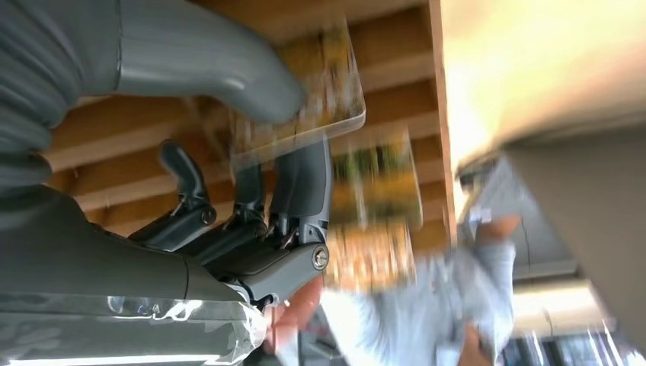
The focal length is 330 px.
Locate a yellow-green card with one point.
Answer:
(320,91)

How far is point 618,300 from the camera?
19.0 cm
